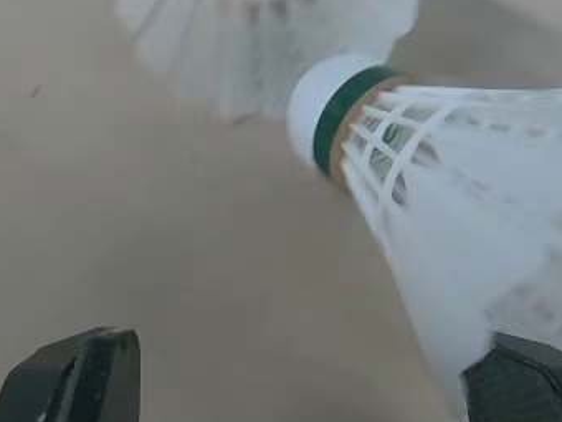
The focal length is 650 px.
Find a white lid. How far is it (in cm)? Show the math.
Position in the image: (329, 75)
Edges: (292, 144), (352, 55)
Size in the image = √((352 − 292)² + (144 − 55)²) = 107 px
Physical size ≈ 2.2 cm
Distance = focal length × physical size / size in the image = 650 × 2.2 / 107 = 13.4 cm
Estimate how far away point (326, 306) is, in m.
0.11
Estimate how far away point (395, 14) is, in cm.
13.8
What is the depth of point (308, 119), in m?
0.13
